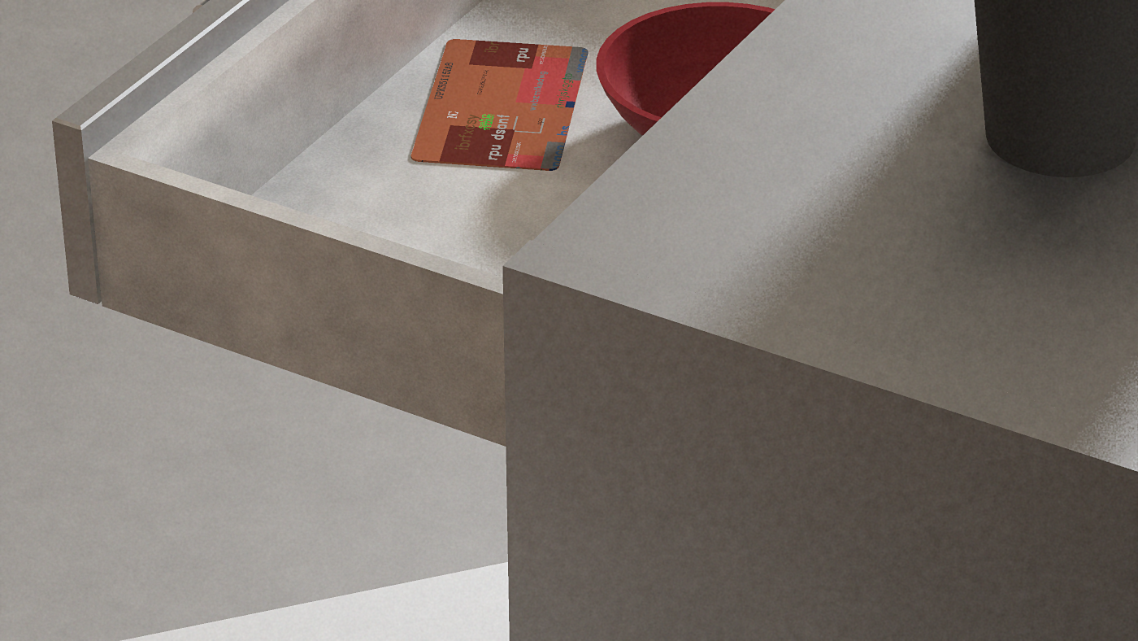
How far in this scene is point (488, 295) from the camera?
1.133 m

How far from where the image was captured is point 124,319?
3113 millimetres

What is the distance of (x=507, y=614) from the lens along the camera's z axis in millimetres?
1690

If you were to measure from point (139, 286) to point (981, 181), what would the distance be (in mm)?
290

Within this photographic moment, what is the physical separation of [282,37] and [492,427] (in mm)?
187

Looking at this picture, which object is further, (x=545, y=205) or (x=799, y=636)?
(x=545, y=205)

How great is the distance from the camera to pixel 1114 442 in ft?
3.321

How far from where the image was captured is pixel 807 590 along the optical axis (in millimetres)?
1090

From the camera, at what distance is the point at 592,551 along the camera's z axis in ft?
3.705

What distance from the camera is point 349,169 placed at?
50.95 inches

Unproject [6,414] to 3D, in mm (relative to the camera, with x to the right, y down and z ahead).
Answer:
(-469, 78, 3001)

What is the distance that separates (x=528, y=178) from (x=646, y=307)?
0.229 metres

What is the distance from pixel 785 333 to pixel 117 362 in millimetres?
2054

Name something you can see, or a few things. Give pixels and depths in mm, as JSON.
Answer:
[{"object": "card", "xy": [501, 105], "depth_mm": 1328}]

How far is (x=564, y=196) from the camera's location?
127.9 centimetres

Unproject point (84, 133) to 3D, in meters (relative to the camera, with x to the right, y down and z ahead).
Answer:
(-0.160, -0.062, 1.189)

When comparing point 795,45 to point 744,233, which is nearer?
point 744,233

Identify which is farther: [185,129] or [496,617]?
[496,617]
